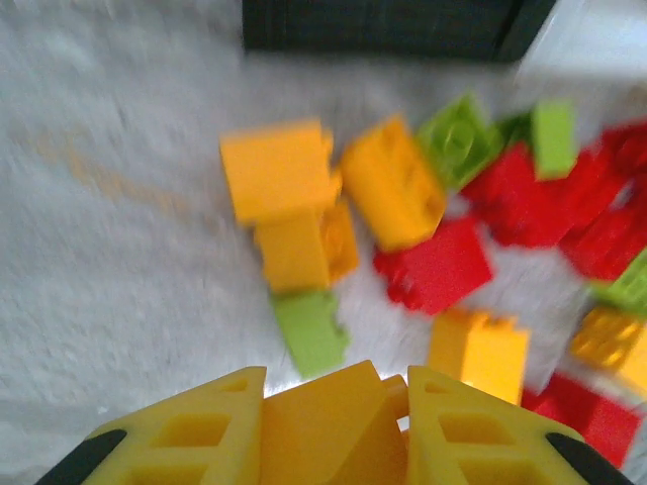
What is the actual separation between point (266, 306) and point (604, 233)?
6.89 inches

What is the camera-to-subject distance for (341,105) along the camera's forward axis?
7.30 inches

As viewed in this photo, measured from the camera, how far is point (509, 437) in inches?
2.37

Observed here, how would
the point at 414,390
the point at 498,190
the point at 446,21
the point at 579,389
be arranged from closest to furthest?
the point at 414,390, the point at 446,21, the point at 498,190, the point at 579,389

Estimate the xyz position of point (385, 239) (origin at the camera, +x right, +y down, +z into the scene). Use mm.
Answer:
(25, -1, 172)

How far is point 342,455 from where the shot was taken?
0.211 feet

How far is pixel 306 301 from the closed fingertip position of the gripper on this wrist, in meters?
0.063

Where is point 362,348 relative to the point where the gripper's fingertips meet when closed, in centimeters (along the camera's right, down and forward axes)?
(1.5, 1.6, 10.1)

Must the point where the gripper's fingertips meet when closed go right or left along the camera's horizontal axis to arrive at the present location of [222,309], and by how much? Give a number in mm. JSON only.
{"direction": "left", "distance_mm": 48}

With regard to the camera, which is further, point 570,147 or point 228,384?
point 570,147

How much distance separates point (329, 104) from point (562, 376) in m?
0.193

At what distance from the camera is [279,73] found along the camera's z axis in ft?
0.583

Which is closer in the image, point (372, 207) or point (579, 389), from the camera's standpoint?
point (372, 207)

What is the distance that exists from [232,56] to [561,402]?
23.9 cm

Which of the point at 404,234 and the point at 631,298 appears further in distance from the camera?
the point at 631,298

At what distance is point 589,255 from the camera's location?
0.664 ft

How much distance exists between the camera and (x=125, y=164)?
0.537 ft

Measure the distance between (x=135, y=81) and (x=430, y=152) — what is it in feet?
0.420

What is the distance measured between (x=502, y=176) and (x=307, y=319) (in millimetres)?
105

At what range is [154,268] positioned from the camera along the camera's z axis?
0.168 meters

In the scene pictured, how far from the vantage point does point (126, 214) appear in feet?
0.540

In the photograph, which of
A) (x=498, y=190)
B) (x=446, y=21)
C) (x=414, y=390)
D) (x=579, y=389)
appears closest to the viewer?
(x=414, y=390)

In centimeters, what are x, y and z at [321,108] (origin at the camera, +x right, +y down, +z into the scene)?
(-0.3, -6.2, 18.3)

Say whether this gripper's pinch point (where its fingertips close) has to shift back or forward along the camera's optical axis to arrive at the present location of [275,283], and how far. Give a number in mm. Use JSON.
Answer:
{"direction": "forward", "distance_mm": 73}

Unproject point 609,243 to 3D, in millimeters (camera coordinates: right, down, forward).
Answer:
(144, 0, 202)

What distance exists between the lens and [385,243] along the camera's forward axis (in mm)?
173

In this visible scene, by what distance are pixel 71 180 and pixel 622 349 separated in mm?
269
